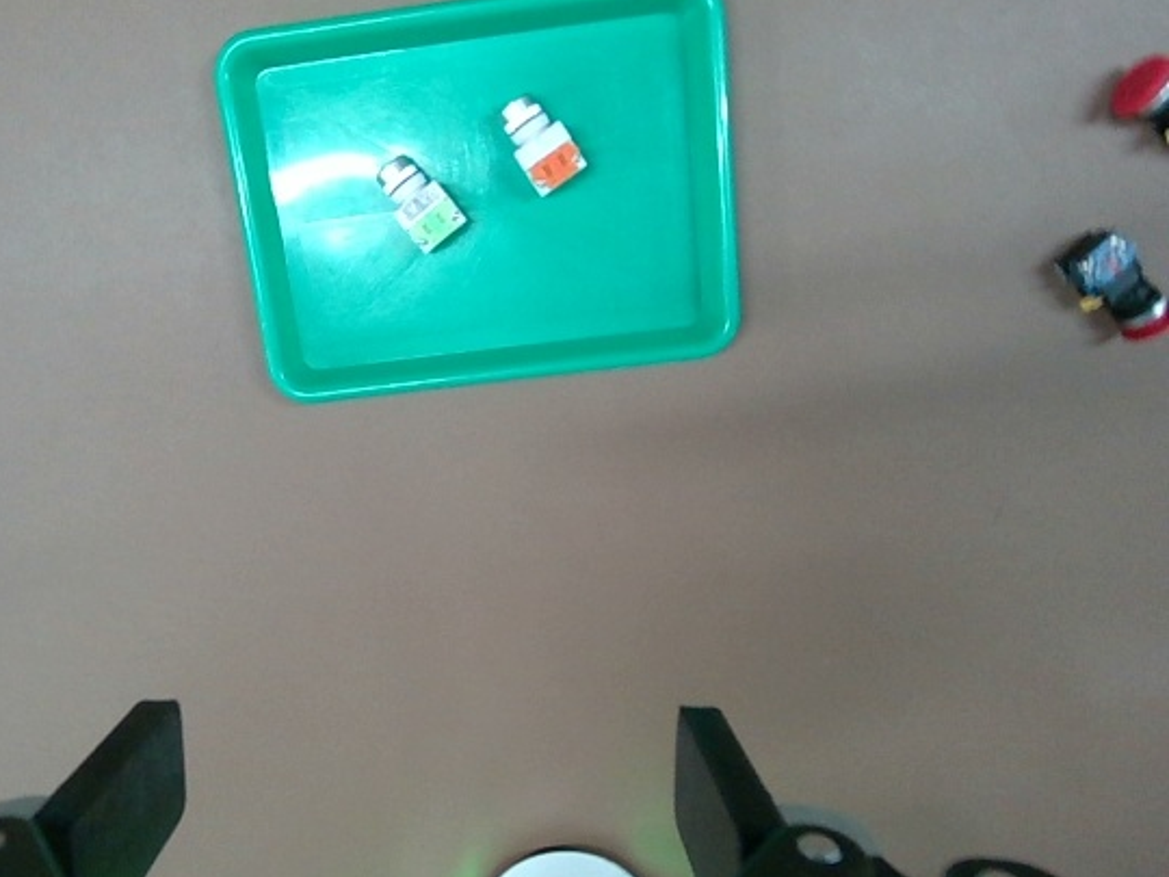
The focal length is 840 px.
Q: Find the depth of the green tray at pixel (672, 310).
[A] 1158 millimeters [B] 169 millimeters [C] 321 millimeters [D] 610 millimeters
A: D
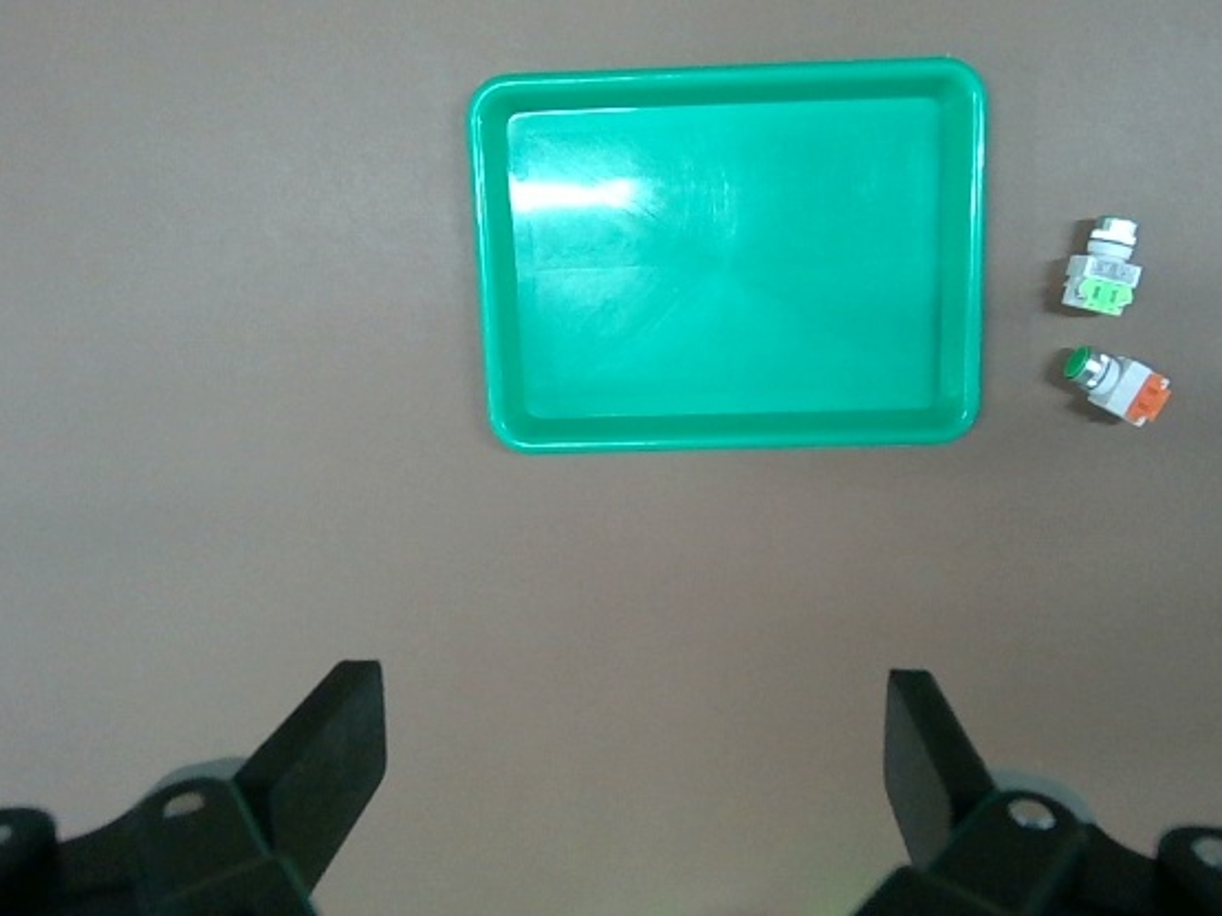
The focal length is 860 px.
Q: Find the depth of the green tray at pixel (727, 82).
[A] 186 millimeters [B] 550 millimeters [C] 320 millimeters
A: B
